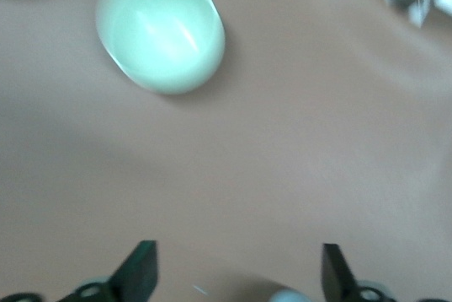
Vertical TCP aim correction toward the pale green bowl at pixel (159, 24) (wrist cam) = Up.
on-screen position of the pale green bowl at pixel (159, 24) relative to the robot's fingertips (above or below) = Above.
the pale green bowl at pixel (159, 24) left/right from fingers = 12.1 cm left.
